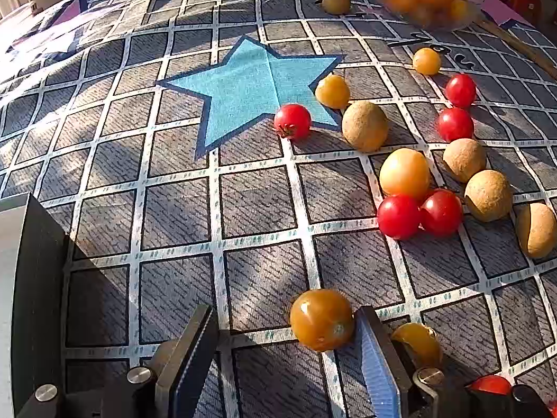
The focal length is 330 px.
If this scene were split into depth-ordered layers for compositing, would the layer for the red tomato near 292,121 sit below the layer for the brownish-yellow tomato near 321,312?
yes
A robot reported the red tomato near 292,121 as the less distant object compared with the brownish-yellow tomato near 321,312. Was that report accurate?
no
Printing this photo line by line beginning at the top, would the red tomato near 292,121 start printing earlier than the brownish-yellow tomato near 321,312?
yes
